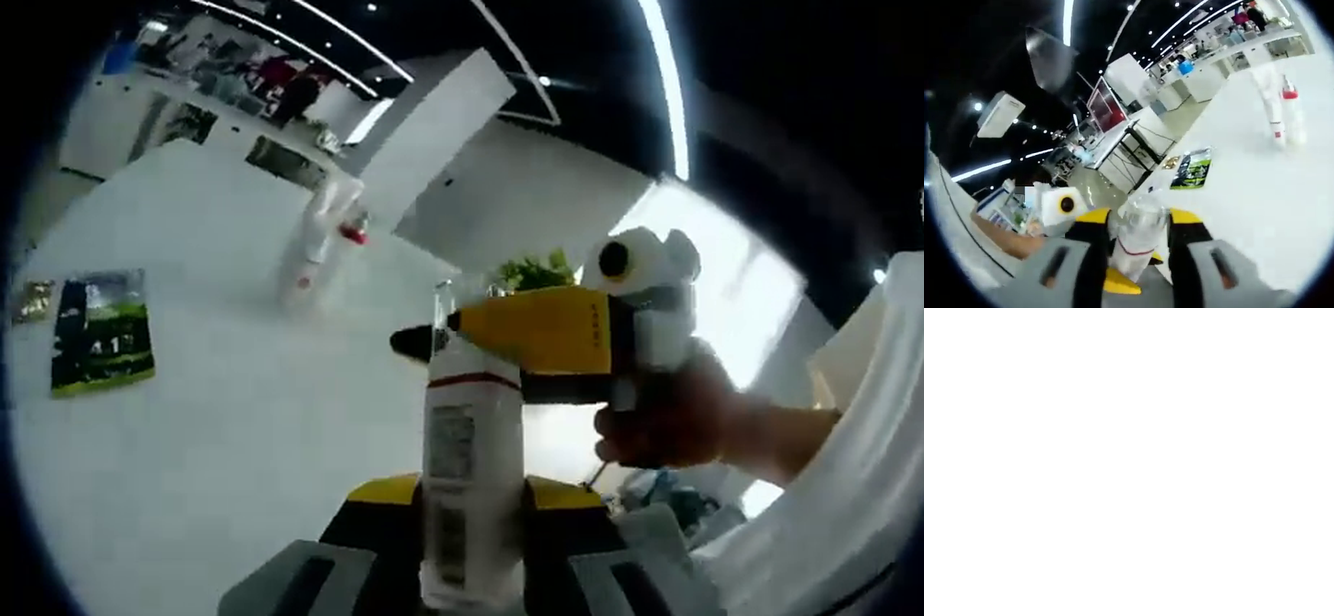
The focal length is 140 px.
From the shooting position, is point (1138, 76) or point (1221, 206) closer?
point (1221, 206)

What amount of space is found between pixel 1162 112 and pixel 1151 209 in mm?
4499

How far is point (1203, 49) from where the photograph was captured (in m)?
3.50

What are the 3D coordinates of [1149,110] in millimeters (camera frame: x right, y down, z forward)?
(308, -673, 2016)

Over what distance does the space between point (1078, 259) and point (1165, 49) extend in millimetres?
6516

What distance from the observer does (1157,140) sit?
7.023 ft

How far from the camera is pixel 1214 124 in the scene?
0.44 meters

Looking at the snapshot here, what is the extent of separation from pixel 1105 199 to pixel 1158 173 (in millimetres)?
2164

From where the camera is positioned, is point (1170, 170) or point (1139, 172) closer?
point (1170, 170)

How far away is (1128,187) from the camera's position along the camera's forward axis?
204.8cm

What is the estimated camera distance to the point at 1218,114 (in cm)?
46.7

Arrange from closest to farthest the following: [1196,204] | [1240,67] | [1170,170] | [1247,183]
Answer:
1. [1247,183]
2. [1196,204]
3. [1170,170]
4. [1240,67]

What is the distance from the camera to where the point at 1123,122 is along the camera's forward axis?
0.60m

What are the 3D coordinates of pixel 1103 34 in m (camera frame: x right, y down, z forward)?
(-0.711, -3.008, 2.463)

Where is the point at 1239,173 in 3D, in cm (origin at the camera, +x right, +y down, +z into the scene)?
(24.5, 4.6, 23.3)

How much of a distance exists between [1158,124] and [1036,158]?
4.73m

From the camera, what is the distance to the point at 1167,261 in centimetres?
20.4

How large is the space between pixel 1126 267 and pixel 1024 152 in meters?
5.85

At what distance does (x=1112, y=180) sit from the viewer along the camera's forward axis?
1976mm

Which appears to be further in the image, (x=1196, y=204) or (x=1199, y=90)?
(x=1199, y=90)

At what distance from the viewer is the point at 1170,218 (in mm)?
96

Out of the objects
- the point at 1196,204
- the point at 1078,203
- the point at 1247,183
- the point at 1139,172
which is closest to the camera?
the point at 1078,203

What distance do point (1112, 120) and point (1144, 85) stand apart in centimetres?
400.1
